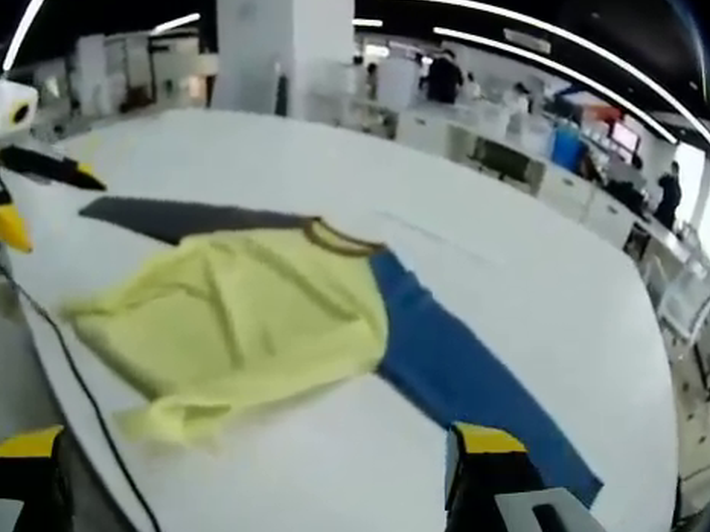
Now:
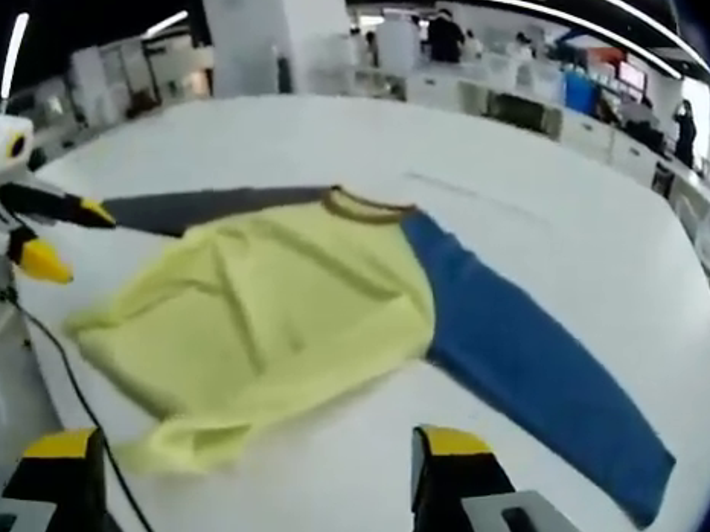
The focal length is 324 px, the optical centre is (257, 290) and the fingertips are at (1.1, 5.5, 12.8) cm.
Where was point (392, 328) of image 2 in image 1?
[350, 345]
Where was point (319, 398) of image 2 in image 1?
[286, 393]
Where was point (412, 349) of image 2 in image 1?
[364, 364]
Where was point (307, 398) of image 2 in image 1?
[277, 391]
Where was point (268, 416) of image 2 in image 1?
[246, 401]
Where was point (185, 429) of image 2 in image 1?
[178, 402]
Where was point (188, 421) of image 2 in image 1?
[180, 397]
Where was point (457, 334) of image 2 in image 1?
[405, 356]
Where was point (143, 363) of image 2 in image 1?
[137, 349]
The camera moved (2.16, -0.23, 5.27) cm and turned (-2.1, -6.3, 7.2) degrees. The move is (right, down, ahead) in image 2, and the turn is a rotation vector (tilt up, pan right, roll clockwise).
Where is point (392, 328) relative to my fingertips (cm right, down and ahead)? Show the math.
In image 1: (350, 345)
Lens distortion: small
Without the rotation = (350, 345) rotated by (2.1, 6.3, -7.2) degrees = (395, 320)
Disparity in y = 320 - 328 = -8 px, too small to triangulate
Depth ≈ 24.1 cm
Right of the camera ≈ 10.7 cm
Down from the camera ≈ 3.0 cm
Offset = (right, down, depth) - fingertips = (10.7, 3.0, 24.1) - (1.1, 5.5, 12.8) = (9.6, -2.5, 11.3) cm
Between the fingers? no
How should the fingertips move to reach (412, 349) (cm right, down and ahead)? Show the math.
In image 1: (364, 364)
Lens distortion: too large to triangulate
Depth ≈ 22.8 cm
Right of the camera ≈ 12.0 cm
Down from the camera ≈ 4.6 cm
Offset = (right, down, depth) - fingertips = (12.0, 4.6, 22.8) - (1.1, 5.5, 12.8) = (10.9, -0.9, 10.0) cm
Between the fingers? no
